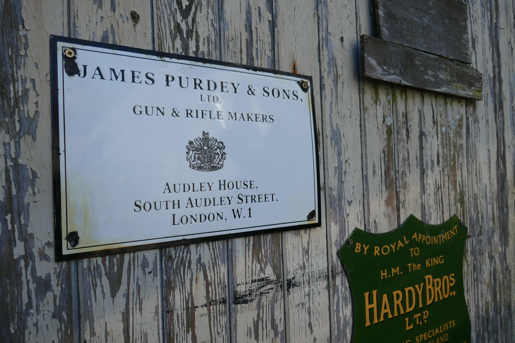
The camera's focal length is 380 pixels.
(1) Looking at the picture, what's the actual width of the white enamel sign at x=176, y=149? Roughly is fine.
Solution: 440 mm.
